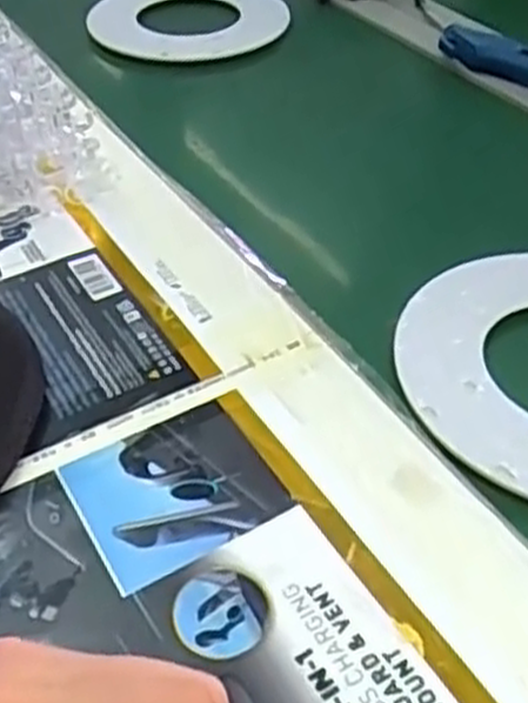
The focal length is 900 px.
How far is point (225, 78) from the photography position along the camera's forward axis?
800 mm

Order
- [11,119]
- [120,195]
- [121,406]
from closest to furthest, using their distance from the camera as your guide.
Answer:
1. [121,406]
2. [11,119]
3. [120,195]

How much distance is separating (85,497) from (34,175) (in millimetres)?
252

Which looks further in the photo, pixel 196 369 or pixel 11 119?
pixel 11 119

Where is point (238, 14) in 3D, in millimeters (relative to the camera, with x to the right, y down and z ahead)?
(-25, -326, 842)

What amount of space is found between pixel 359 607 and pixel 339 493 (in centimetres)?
5.8

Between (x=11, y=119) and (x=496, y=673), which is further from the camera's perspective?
(x=11, y=119)

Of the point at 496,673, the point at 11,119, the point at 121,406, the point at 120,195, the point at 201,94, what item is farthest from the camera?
the point at 201,94

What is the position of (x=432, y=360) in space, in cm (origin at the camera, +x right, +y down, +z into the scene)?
(9.0, 0.4, 49.6)

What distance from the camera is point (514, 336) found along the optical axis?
1.717 ft

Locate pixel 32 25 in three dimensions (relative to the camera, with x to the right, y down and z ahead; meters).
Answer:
(-0.255, -0.358, 0.948)

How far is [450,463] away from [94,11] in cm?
61.8

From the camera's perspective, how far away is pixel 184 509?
0.433m

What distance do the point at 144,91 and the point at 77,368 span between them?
39.6 cm

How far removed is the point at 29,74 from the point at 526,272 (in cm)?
35.1

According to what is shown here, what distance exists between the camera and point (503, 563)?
40.9 centimetres

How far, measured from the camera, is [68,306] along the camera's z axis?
21.31 inches

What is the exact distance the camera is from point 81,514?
431 millimetres

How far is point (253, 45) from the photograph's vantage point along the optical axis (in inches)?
31.69

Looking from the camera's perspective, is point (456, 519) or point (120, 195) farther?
point (120, 195)

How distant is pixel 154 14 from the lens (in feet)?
2.824

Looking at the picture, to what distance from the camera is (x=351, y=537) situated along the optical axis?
0.422m

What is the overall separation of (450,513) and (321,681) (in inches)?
3.91
